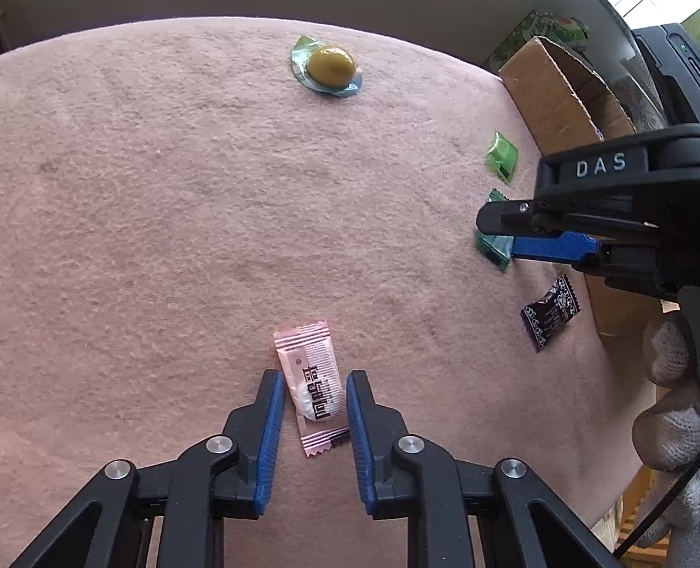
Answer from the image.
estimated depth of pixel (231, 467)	7.1 cm
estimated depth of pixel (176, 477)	5.9 cm
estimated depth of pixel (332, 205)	15.2 cm
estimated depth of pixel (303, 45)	16.9 cm
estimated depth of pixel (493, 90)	24.5 cm
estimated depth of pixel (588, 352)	20.4 cm
